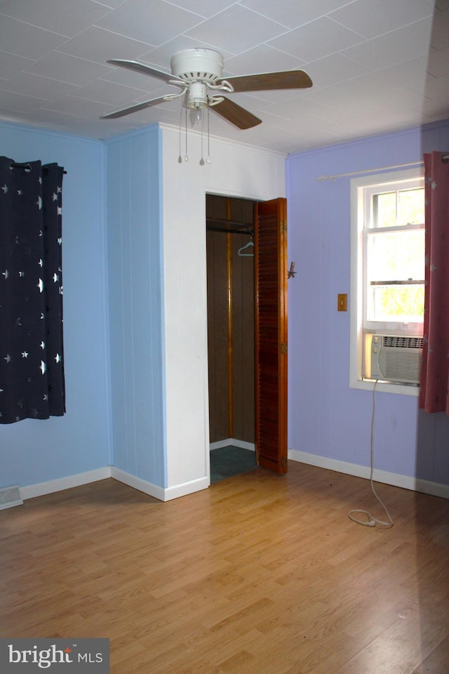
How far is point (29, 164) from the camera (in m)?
3.416
